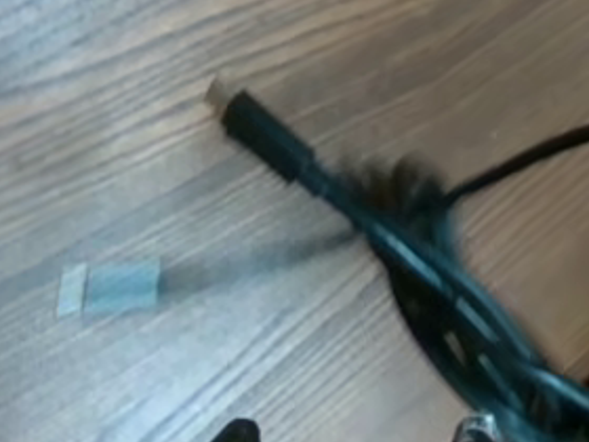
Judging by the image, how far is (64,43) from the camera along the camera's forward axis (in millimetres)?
296

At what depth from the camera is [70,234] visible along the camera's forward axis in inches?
12.54

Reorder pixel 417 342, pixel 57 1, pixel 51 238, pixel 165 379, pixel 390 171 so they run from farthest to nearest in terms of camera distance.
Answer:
pixel 417 342 > pixel 390 171 > pixel 165 379 > pixel 51 238 > pixel 57 1

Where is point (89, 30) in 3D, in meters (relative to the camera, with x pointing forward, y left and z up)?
(0.299, 0.086, 0.081)

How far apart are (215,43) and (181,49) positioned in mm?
16

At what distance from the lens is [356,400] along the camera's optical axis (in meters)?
0.41

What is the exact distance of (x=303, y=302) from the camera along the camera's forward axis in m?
0.38

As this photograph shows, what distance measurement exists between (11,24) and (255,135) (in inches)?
4.53

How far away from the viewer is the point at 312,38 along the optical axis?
34.2 cm

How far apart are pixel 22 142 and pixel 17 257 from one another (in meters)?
0.05

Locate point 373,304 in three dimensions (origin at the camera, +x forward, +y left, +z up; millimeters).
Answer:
(401, -47, -49)

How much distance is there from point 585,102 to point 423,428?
0.789 feet

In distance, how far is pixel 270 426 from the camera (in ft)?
1.29

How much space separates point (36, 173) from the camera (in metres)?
0.31

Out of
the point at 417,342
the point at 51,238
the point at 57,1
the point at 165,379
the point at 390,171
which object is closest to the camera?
the point at 57,1

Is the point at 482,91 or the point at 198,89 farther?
the point at 482,91

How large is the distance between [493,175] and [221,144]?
0.579ft

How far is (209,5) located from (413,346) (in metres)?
0.24

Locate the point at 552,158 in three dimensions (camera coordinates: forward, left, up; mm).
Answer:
(433, -169, 41)

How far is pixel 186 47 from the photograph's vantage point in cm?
31.8

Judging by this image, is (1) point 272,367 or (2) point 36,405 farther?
(1) point 272,367

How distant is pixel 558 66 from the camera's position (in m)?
0.41
